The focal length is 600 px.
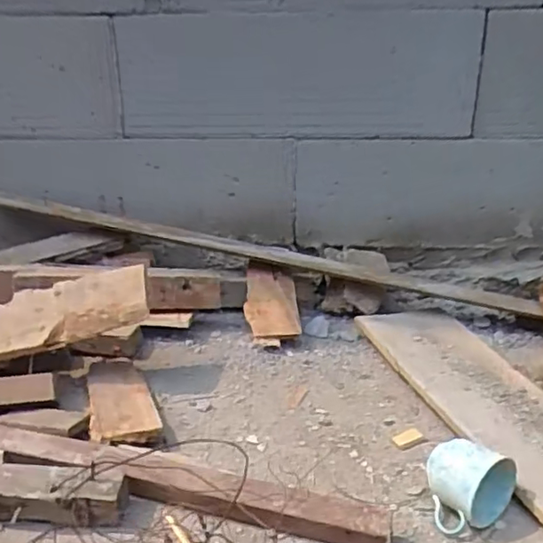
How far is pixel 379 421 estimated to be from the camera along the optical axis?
0.817 meters

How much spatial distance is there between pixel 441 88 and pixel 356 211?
0.835ft

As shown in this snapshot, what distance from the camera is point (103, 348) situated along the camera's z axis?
3.184 ft

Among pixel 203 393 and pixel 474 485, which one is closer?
pixel 474 485

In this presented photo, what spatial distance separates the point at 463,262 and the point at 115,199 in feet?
2.211

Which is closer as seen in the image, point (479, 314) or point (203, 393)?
point (203, 393)

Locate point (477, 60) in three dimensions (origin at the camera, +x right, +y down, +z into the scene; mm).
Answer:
(318, -324, 947)

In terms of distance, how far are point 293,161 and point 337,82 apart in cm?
15.4

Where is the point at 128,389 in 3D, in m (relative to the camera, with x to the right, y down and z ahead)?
(-0.205, 0.170, 0.858)

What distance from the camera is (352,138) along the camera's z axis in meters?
1.056

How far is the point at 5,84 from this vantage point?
1.148 m

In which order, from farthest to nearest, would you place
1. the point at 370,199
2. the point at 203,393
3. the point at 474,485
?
1. the point at 370,199
2. the point at 203,393
3. the point at 474,485

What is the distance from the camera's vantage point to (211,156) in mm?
1125

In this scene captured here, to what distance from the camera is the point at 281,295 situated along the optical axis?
3.424 feet

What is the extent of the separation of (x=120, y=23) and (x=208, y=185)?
1.035 ft

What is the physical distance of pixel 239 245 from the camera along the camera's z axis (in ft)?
3.636

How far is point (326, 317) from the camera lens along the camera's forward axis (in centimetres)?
108.6

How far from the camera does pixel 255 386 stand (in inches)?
35.16

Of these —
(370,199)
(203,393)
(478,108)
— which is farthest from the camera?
(370,199)

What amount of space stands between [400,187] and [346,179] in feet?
0.316

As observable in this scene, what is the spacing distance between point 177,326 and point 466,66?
24.51 inches

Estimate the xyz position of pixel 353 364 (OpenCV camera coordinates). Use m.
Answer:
(0.130, 0.147, 0.950)

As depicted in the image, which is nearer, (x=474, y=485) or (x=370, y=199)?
(x=474, y=485)
